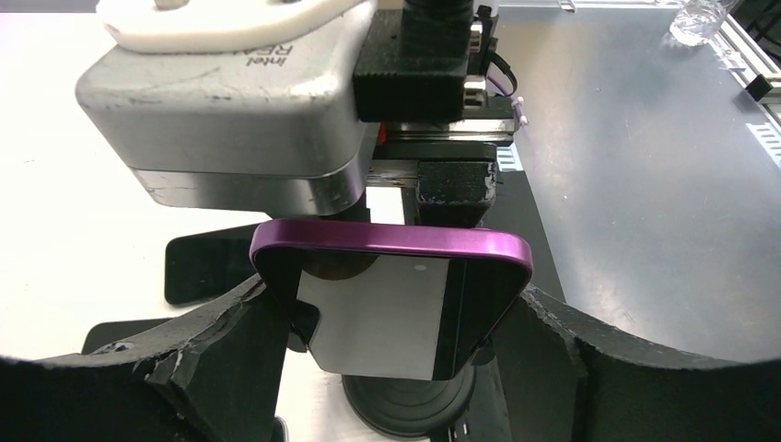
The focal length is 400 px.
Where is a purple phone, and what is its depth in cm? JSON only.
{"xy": [405, 289], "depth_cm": 10.7}
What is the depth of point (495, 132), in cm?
11.5
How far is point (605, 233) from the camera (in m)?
0.438
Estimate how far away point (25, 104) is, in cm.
48.3
